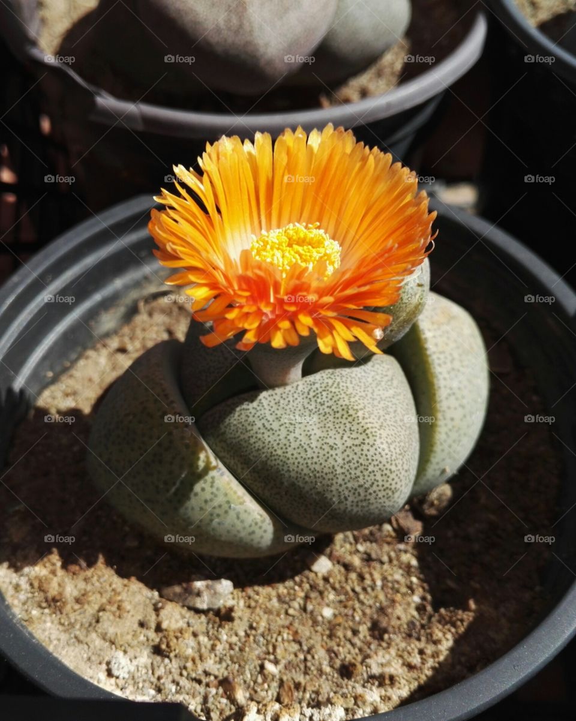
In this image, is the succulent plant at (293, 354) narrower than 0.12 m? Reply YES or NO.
YES
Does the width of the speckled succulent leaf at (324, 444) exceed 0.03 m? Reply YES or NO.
YES
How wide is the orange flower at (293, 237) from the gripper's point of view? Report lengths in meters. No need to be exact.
~0.05 m
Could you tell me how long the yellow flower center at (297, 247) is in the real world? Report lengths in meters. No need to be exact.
~0.02 m
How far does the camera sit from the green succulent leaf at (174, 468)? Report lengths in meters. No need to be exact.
~0.23 m
